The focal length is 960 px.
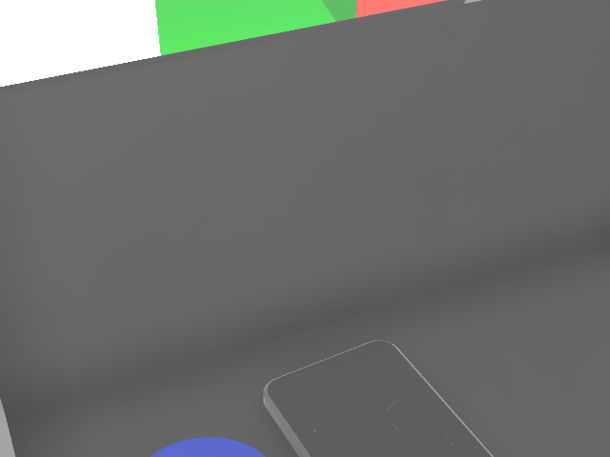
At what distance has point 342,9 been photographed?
9.073 feet

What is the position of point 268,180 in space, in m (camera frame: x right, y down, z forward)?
(-0.017, -0.022, 0.438)

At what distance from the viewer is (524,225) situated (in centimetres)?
52.6

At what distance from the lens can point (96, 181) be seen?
401 millimetres

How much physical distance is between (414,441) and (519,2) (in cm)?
20.5

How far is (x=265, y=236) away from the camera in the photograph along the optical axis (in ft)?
1.494

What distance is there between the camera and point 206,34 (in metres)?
2.636

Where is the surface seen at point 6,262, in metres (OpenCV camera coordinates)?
(-0.126, 0.014, 0.405)

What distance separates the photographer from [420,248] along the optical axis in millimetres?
503

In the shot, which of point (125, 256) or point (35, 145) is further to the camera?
point (125, 256)

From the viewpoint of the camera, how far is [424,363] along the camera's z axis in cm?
48.2

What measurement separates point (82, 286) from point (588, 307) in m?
0.266

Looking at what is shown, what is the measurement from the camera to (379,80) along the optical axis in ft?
1.416

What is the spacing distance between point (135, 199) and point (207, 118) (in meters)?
0.047

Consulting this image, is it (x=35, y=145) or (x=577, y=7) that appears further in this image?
(x=577, y=7)

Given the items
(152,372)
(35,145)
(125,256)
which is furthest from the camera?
(152,372)

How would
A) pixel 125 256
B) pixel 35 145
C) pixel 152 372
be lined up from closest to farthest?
pixel 35 145
pixel 125 256
pixel 152 372

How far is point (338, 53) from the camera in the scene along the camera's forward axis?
0.415 meters

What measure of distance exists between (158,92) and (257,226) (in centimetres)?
8.9

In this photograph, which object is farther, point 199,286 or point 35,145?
point 199,286

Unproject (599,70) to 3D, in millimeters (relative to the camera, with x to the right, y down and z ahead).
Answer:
(148, -79, 484)

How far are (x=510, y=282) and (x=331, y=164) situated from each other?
145 millimetres

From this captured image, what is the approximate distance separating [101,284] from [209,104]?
0.097 metres
